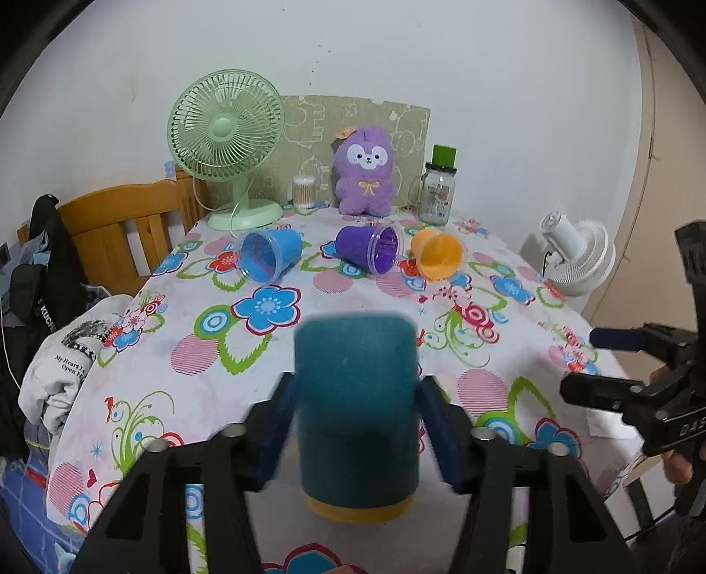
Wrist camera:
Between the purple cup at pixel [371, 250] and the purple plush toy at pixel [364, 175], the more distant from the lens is the purple plush toy.
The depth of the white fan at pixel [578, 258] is 62.7 cm.
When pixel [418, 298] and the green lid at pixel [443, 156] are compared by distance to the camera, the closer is pixel [418, 298].
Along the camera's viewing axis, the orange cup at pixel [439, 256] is 40.4 cm out.
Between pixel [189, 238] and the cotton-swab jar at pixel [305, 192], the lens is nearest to pixel [189, 238].
